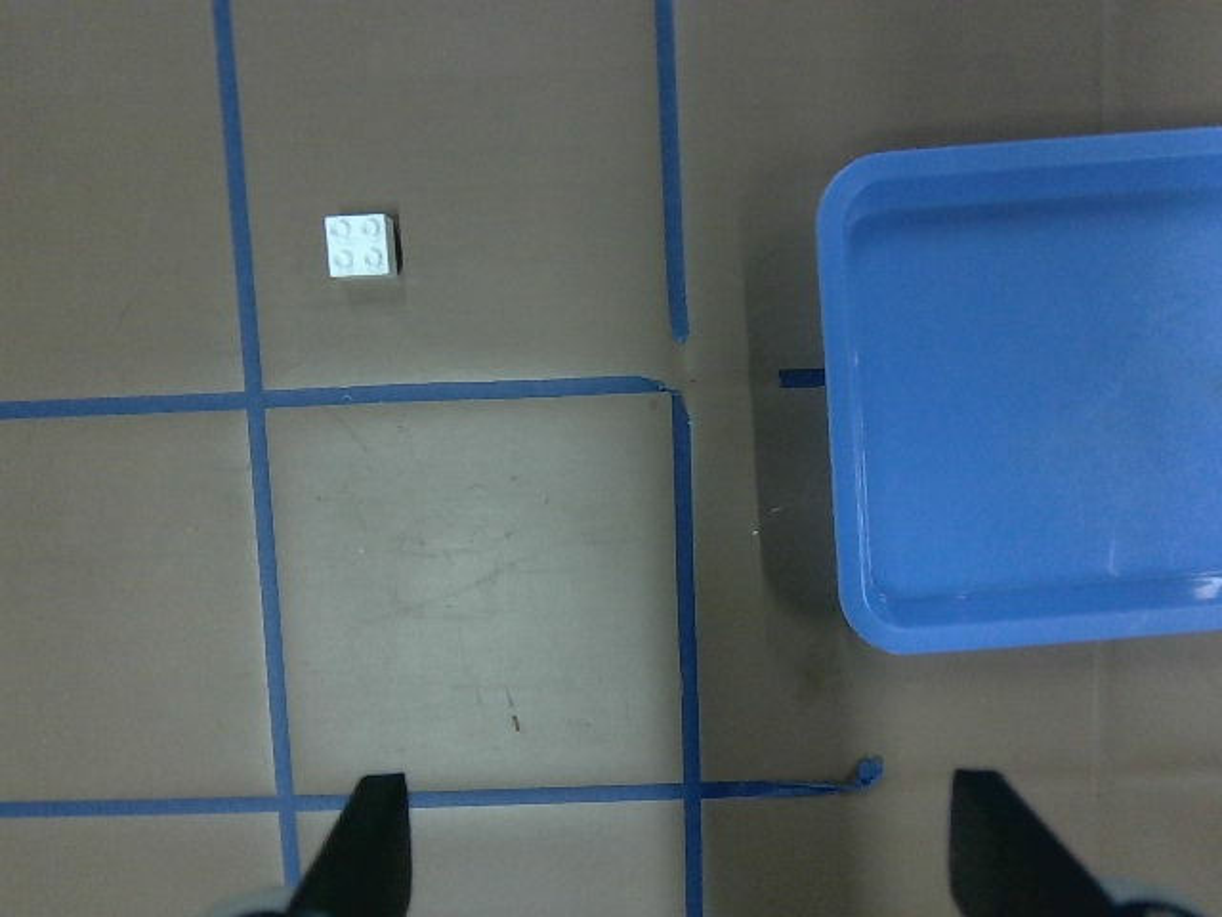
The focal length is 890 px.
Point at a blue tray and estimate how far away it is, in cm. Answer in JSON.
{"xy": [1024, 291], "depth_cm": 49.5}
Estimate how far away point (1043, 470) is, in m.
0.51
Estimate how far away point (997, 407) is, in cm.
50.2
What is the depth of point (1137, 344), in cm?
49.8
